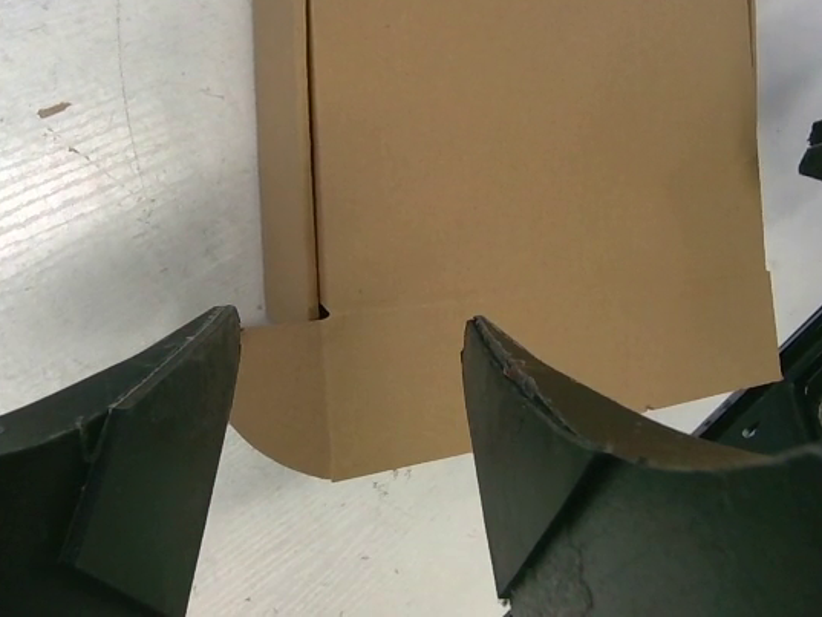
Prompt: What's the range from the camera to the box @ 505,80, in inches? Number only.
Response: 9.9

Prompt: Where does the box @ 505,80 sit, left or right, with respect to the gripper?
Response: right

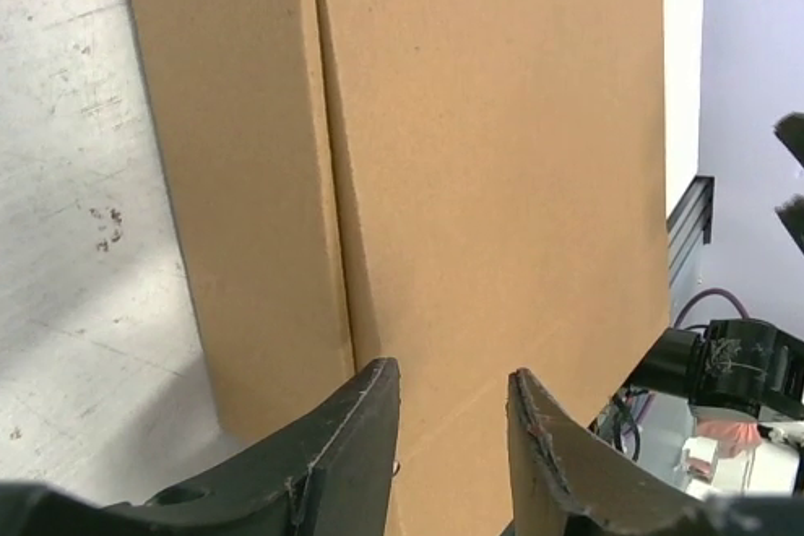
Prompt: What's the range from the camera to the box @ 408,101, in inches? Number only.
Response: 6.7

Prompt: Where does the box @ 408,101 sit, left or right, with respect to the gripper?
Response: left

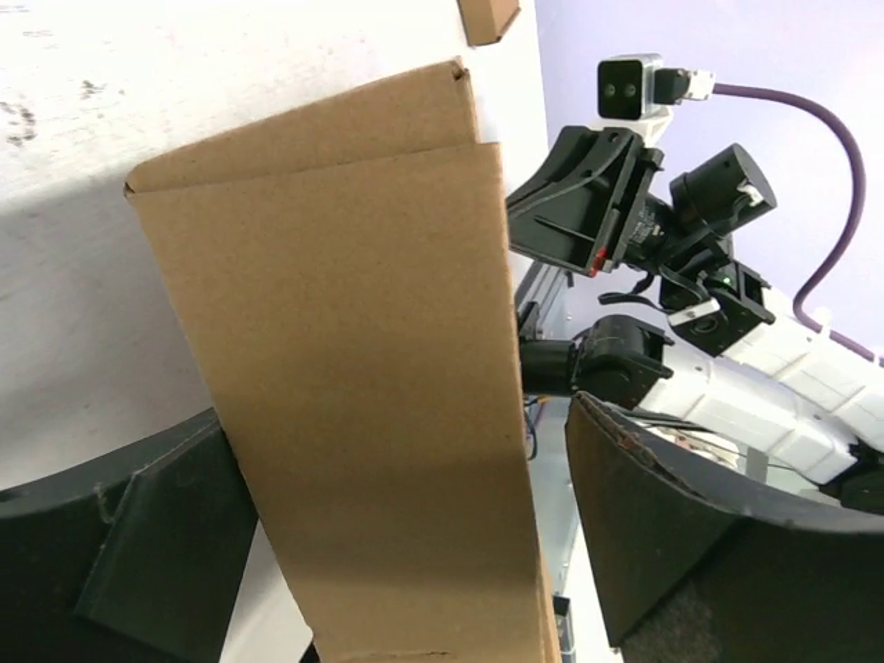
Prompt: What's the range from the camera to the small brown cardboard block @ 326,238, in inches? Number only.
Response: 3.6

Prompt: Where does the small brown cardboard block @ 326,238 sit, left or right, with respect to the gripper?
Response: left

